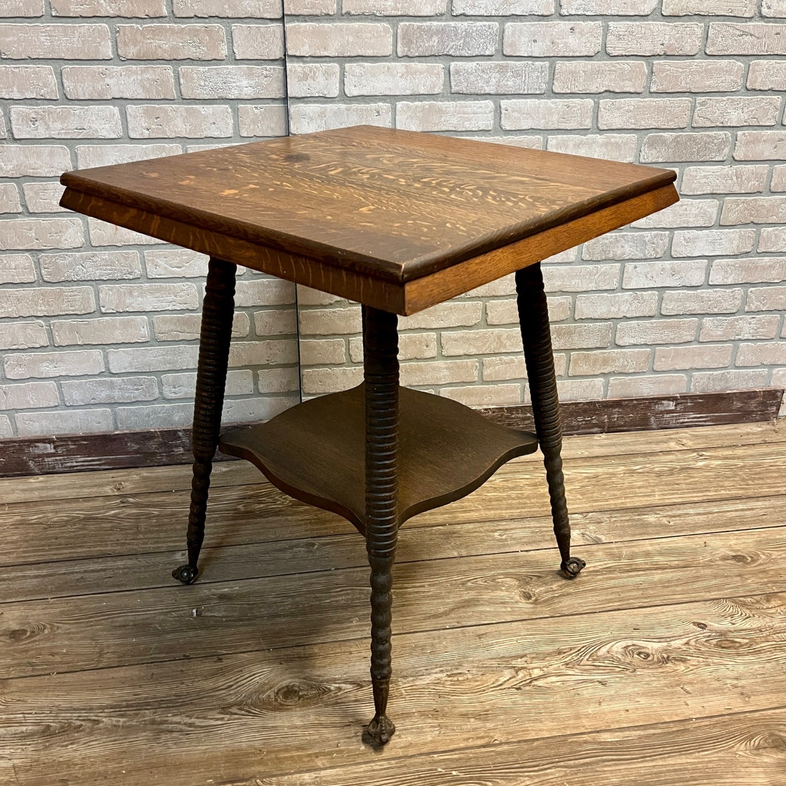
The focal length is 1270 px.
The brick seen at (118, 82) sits 235.3 centimeters from the camera.
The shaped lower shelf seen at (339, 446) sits 214.1 centimeters from the camera.
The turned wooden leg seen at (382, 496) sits 184.5 centimeters from the camera.
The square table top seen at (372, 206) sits 175.8 centimeters from the camera.
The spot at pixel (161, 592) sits 227.9 centimeters from the camera.
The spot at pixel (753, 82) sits 256.1 centimeters from the camera.
